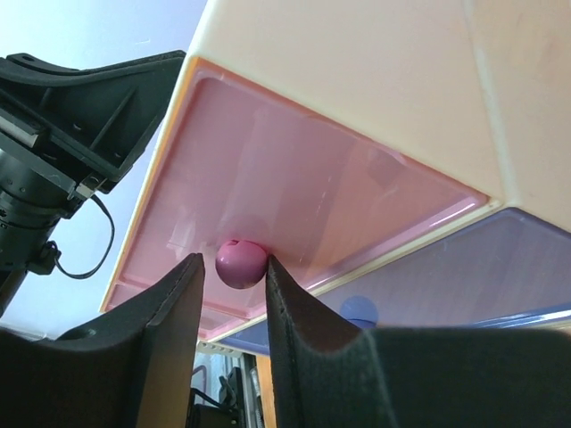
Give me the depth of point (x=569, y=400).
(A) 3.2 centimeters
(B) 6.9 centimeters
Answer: A
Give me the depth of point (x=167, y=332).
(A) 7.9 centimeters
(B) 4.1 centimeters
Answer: A
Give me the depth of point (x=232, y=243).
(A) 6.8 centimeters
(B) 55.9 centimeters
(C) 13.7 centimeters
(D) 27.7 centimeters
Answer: C
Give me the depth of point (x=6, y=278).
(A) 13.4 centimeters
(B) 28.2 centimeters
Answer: B
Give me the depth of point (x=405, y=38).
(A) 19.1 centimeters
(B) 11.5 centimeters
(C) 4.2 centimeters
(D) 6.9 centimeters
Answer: B
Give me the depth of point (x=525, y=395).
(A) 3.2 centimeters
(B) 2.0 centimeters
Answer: A
